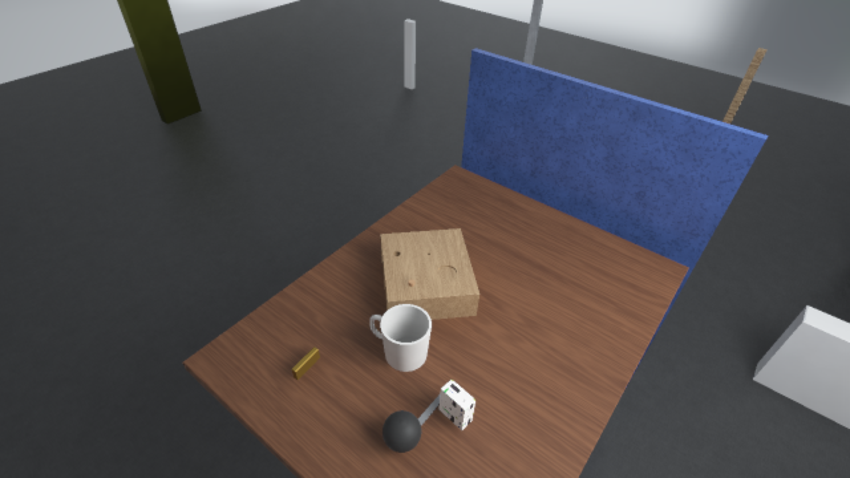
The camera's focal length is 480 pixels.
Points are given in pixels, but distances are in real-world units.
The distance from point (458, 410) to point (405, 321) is 216 millimeters.
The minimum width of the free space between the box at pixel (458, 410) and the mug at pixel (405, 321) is 85 millimeters.
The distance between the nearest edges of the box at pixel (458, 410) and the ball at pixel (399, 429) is 55 millimeters.
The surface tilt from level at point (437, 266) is 7°.
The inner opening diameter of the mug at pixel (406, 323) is 88 millimeters.
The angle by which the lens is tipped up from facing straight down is 48°.
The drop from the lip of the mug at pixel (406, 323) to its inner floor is 94 millimeters.
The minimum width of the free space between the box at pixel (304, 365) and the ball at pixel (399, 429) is 200 millimeters.
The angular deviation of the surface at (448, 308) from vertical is 0°.
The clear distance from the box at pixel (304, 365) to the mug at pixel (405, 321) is 109 millimeters.
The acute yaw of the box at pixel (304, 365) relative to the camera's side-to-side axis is 56°.
